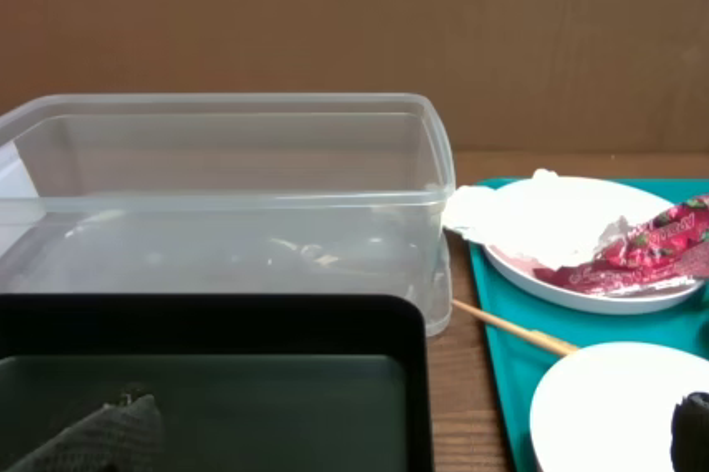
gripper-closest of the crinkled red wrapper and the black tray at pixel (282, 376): the black tray
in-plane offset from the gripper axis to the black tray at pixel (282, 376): left by 8.0 cm, down by 14.8 cm
